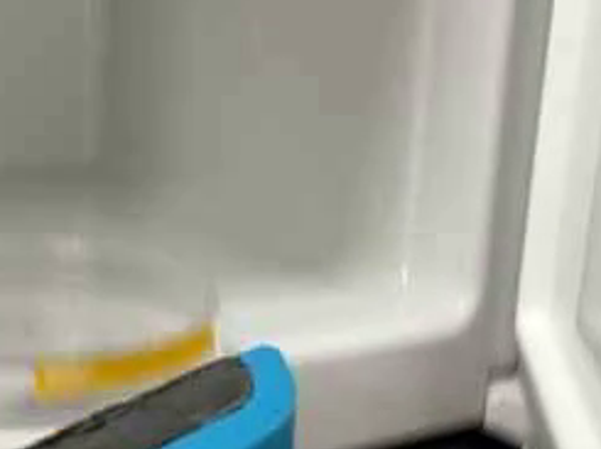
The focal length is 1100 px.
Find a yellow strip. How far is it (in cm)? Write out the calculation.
Location: (91, 374)
Edges: (35, 385), (215, 345)
Apparent span = √((215 − 35)² + (385 − 345)²) = 184 px
Actual span ≈ 4.1 cm
Distance from the camera = focal length × actual span / apparent span = 1100 × 4.1 / 184 = 24.5 cm
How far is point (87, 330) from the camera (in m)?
0.29
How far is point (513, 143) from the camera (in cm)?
31.6
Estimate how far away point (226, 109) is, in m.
0.43
